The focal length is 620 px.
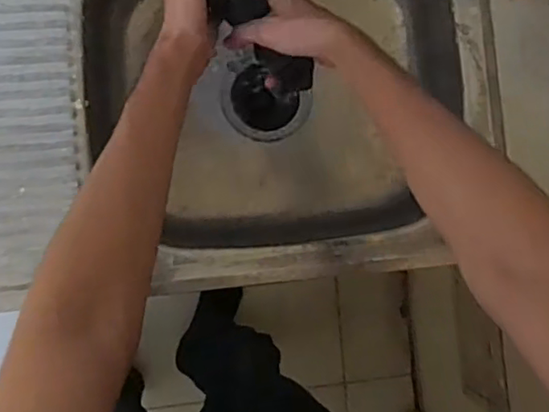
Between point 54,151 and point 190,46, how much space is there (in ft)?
0.587

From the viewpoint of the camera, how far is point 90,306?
40.4cm

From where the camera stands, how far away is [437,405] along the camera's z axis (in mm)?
1492

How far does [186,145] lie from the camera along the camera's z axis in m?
0.744

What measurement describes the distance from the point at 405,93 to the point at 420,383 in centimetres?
121.2

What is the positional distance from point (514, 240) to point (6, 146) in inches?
18.50

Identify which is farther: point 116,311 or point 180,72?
point 180,72

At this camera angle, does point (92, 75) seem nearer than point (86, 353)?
No

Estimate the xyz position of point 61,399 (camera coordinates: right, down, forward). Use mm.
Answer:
(-123, 110, 368)

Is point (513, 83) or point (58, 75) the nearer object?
point (58, 75)

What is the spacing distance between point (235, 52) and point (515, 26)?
32.6cm

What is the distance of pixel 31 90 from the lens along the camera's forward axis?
0.609 meters

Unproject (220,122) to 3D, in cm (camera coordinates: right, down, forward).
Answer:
(-6.5, -10.2, 74.1)

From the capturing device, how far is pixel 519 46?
2.236 ft

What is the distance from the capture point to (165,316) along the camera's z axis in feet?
4.763

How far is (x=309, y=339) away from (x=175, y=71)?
111.6cm

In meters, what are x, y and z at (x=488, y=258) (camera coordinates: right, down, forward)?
(0.143, 0.034, 0.426)

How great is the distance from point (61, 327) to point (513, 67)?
1.798 ft

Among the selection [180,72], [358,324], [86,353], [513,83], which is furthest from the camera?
[358,324]

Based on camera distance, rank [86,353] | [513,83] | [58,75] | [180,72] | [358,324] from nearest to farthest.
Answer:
[86,353] < [180,72] < [58,75] < [513,83] < [358,324]

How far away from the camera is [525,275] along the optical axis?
0.403 m

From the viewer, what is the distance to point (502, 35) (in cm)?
68.1

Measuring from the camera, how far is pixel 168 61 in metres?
0.538
